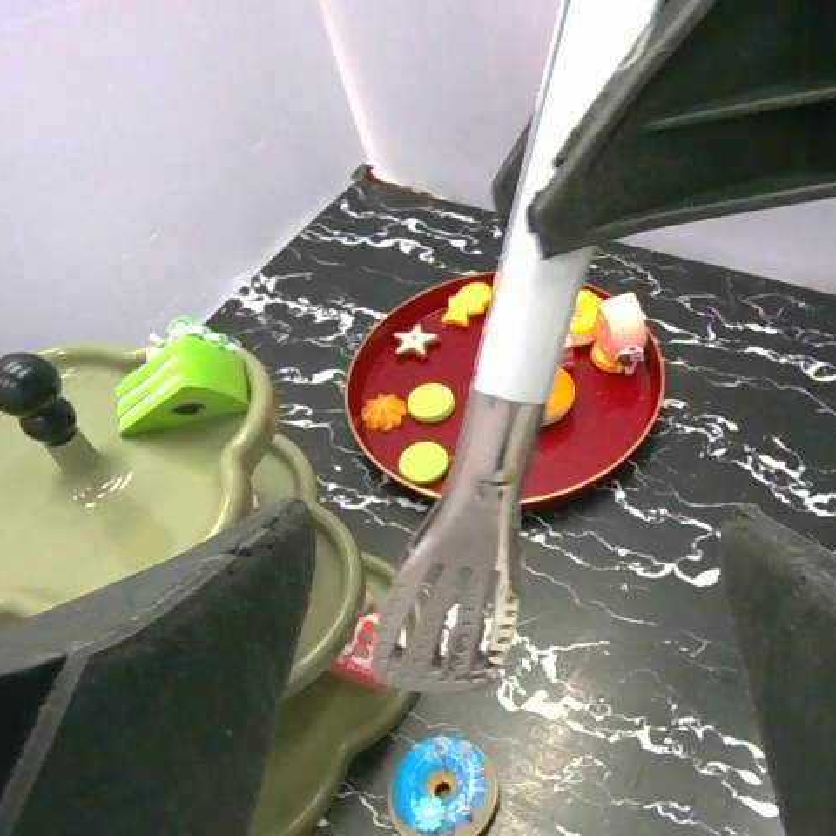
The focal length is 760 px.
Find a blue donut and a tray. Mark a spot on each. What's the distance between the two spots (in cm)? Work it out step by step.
Blue donut: pixel (444, 788), depth ≈ 50.1 cm
Tray: pixel (593, 439), depth ≈ 69.0 cm
Offset across the image ≈ 25.7 cm
Depth offset = 69.0 − 50.1 = 18.9 cm
Distance = √(offset across the image² + depth offset²) = √(25.7² + 18.9²) = 31.9 cm
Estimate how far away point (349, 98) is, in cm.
95.9
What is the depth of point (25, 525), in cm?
36.5
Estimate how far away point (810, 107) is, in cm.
15.5
